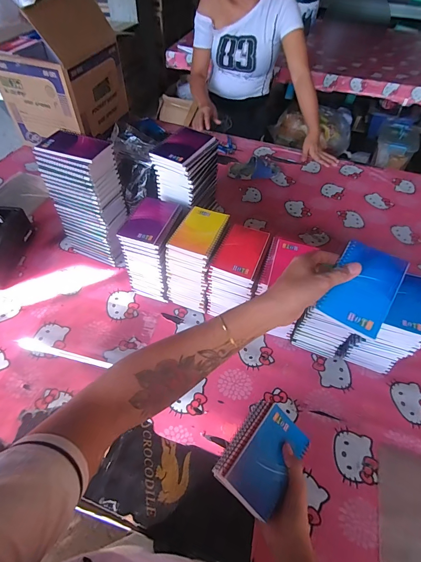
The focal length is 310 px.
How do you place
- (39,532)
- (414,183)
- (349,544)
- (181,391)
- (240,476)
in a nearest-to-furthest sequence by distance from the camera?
1. (39,532)
2. (181,391)
3. (240,476)
4. (349,544)
5. (414,183)

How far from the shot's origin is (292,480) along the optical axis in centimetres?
44.1

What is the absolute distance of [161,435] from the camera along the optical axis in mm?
561

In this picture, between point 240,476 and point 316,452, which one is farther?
point 316,452

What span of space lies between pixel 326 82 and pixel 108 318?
1967 mm

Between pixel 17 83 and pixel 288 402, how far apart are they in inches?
49.24

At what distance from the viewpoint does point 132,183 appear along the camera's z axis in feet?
2.384

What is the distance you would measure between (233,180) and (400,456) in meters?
0.857

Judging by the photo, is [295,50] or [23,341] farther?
[295,50]

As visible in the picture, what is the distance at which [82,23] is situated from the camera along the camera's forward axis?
3.087 ft

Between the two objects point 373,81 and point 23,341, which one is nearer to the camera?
point 23,341

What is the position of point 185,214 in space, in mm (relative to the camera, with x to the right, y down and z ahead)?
(-56, -145, 681)

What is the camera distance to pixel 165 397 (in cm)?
34.9

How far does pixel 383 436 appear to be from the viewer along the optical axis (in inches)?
22.71

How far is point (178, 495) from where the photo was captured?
0.509 meters

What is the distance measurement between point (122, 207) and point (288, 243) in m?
0.409

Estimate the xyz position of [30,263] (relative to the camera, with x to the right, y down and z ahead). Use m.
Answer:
(-0.471, -0.046, 0.814)

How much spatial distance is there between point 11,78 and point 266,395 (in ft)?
4.022

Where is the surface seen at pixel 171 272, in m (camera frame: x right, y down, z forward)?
(-0.082, -0.017, 0.662)

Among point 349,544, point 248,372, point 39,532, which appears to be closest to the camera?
point 39,532

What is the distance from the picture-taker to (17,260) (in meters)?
0.800

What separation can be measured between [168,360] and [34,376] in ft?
1.385

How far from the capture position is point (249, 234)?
24.89 inches
